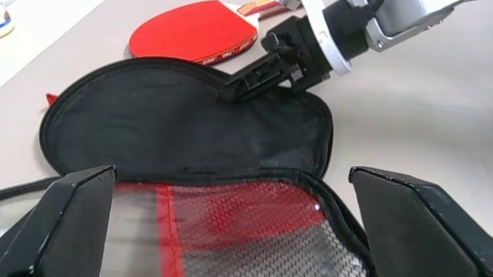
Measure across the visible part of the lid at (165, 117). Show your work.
True span ≈ 28.4 cm
Endpoints: (43, 120), (329, 115)
Apparent span = √((329 − 43)² + (120 − 115)²) = 286 px
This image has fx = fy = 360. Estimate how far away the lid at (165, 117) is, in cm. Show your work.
Depth = focal length × true span ÷ apparent span = 360 × 28.4 ÷ 286 = 35.7 cm
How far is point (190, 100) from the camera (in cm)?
37.7
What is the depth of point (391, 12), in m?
0.27
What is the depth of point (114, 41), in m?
0.52
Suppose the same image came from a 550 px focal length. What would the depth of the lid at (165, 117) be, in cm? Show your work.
Depth = focal length × true span ÷ apparent span = 550 × 28.4 ÷ 286 = 54.6 cm
